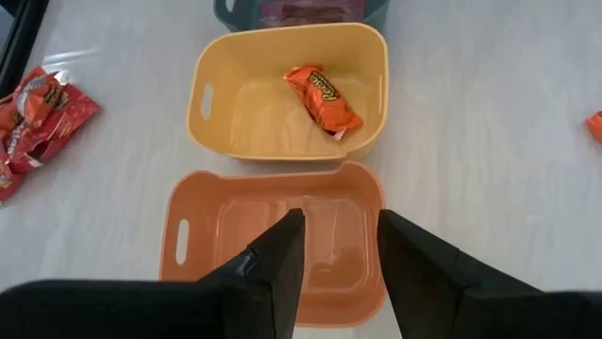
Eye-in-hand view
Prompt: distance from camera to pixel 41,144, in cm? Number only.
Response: 32.7

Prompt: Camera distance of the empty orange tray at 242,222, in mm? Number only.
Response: 265

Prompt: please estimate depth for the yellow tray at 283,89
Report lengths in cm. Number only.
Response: 29.6

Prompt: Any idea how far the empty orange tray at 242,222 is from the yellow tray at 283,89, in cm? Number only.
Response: 13.1

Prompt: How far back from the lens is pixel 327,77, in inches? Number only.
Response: 11.1

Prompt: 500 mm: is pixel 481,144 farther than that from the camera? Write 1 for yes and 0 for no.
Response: 0

